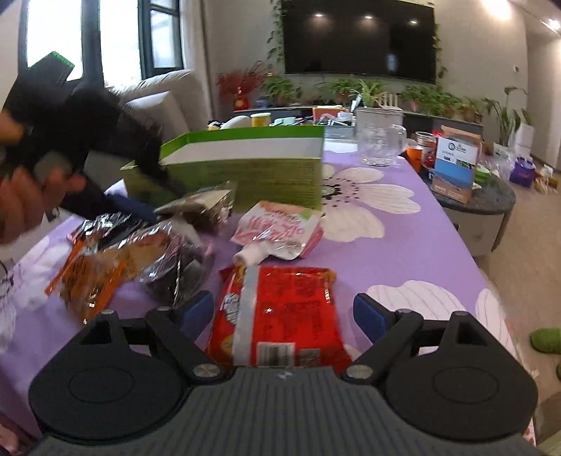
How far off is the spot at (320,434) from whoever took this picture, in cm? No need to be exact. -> 4 cm.
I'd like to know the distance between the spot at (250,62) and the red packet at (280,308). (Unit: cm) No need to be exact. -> 273 cm.
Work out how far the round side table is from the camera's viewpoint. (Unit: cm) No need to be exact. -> 69 cm.
